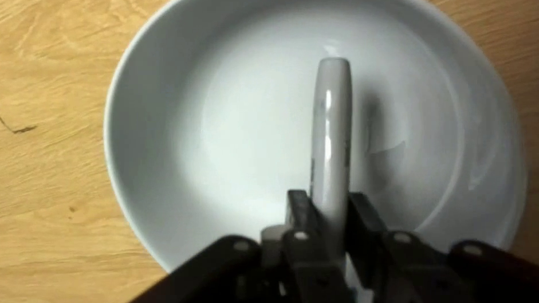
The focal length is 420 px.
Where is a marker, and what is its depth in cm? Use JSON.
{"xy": [331, 118], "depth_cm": 15.3}
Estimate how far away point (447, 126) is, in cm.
19.5
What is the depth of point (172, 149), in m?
0.228
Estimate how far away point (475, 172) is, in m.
0.192
